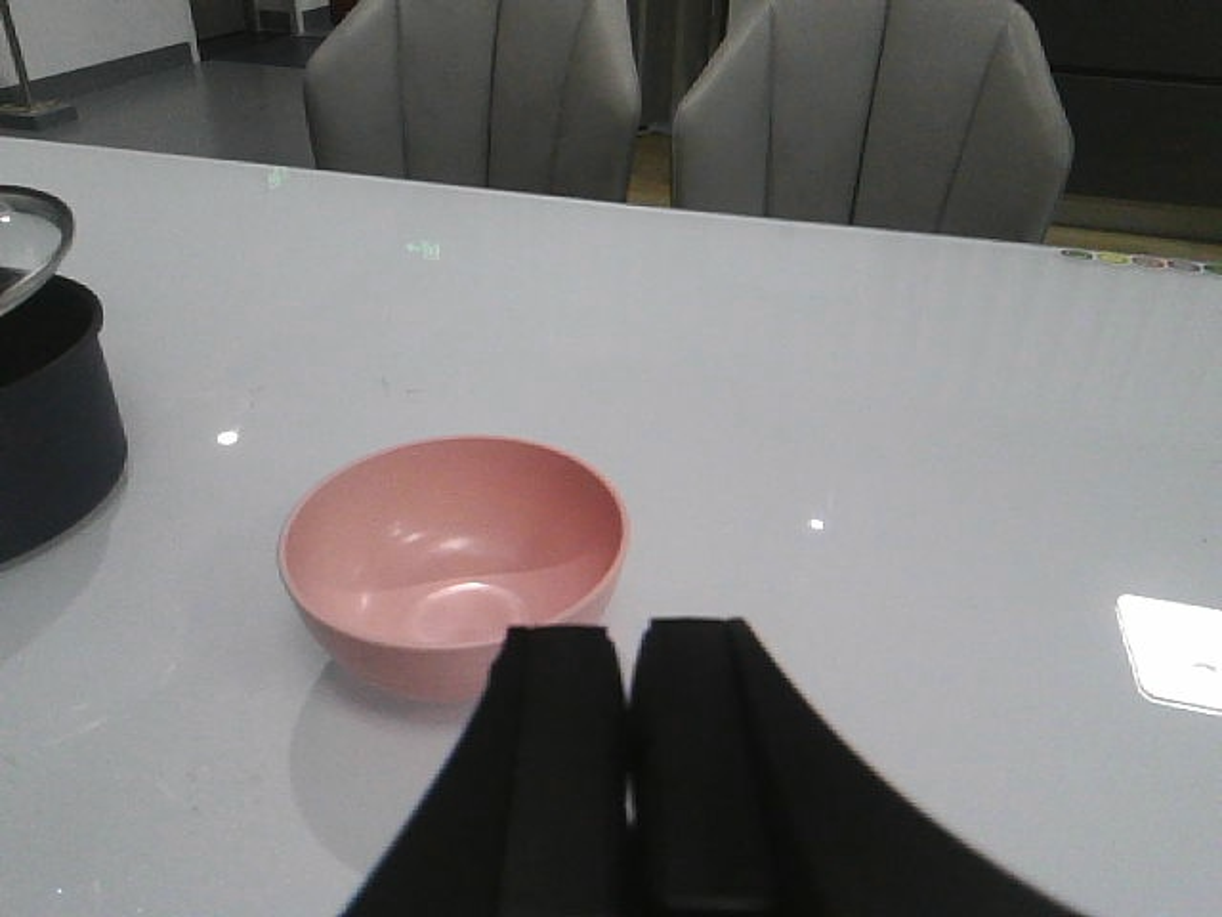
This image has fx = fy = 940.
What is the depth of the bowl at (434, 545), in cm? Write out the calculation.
Real span ~ 13.3 cm
Edges: (317, 638), (592, 470)
Apparent span = sqrt((592 - 317)**2 + (638 - 470)**2) = 322 px
Distance = focal length * real span / apparent span = 940 * 13.3 / 322 = 38.8 cm
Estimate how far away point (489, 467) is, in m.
0.421
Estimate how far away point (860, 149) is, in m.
1.231
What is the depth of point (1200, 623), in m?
0.420
